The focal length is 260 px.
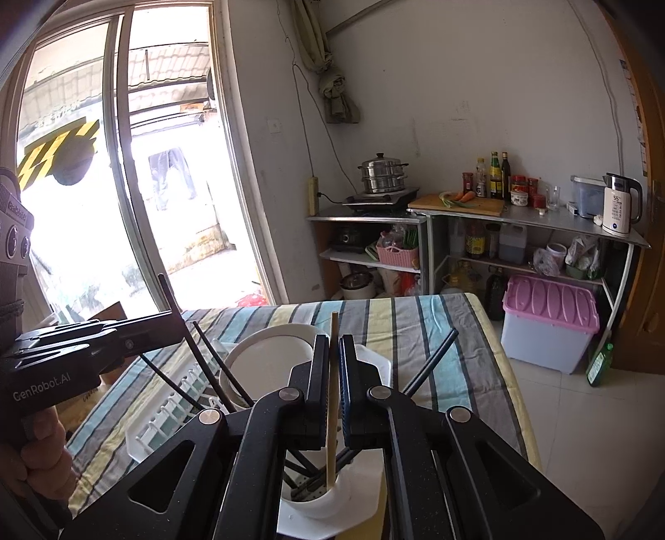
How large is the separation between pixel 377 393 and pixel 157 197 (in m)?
3.01

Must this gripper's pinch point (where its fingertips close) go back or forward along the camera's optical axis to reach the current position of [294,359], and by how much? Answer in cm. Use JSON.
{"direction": "forward", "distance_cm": 19.4}

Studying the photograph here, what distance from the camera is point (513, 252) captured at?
1.10m

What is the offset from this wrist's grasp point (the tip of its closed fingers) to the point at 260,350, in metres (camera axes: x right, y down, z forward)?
(-0.099, 0.065, 0.210)

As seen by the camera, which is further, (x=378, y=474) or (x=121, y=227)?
(x=121, y=227)

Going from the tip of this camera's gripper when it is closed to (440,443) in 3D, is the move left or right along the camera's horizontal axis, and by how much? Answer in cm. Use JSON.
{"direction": "right", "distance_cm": 3.2}

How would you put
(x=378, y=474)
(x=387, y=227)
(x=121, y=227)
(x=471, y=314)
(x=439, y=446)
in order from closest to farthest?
(x=439, y=446), (x=378, y=474), (x=471, y=314), (x=121, y=227), (x=387, y=227)

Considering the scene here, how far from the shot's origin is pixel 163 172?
2.20m

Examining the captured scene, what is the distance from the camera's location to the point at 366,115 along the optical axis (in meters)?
1.44

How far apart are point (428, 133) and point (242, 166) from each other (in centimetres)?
109.4

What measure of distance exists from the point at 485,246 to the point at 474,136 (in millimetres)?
634

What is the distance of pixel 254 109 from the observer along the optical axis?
1116mm

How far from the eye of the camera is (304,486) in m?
0.18

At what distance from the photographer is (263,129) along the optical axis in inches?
46.77

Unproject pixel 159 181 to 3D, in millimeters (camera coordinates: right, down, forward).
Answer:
(-1863, -1056, 2192)

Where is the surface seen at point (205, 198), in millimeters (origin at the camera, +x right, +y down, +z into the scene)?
(-1512, -967, 2720)

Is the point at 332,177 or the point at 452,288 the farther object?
the point at 332,177

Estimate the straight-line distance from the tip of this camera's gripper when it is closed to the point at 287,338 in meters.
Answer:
0.23

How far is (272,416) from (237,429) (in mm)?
13

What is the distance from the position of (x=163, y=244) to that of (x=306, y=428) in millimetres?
3051

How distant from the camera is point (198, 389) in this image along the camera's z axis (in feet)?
1.17

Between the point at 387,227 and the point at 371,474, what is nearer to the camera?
the point at 371,474

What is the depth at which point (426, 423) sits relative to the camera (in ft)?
0.21

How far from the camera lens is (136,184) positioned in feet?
2.82

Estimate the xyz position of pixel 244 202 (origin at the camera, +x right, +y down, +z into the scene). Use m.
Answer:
(-0.478, -0.419, 1.321)

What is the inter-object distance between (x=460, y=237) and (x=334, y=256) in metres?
0.76

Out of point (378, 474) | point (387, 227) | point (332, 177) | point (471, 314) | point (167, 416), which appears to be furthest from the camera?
point (332, 177)
